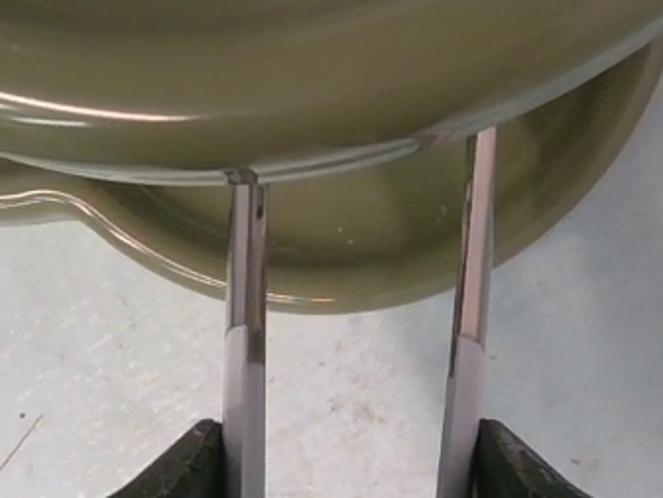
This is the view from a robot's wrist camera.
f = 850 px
The camera sees the spot at pixel (528, 63) at a depth of 82mm.
The distance between the lens and the spot at pixel (435, 32) is 82mm.
The distance between the lens and the spot at pixel (610, 213) is 207mm.
The camera is separated from the spot at pixel (410, 329) by 213mm.
When the spot at pixel (364, 296) and the spot at pixel (111, 115) are compared by camera distance, the farther is the spot at pixel (364, 296).
